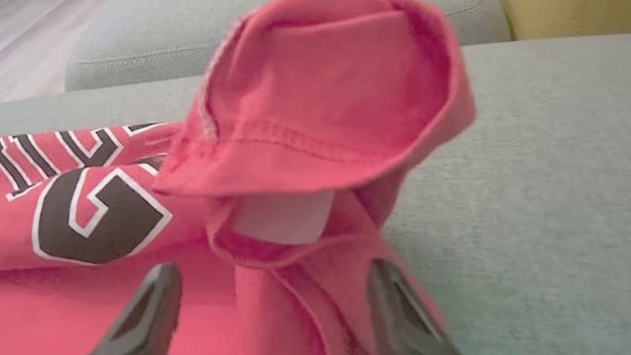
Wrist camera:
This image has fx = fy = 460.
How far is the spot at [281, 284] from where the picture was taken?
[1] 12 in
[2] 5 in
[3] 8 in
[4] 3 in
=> 2
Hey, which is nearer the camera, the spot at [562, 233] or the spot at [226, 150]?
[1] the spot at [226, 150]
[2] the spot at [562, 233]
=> 1
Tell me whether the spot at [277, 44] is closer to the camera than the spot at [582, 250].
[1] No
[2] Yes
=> 2
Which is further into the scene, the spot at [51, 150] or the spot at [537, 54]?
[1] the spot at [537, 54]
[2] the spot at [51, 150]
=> 1
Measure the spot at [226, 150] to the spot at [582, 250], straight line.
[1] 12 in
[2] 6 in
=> 2
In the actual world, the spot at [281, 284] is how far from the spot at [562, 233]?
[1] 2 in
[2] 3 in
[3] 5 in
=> 3
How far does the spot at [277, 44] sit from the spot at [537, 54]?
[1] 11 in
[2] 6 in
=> 1
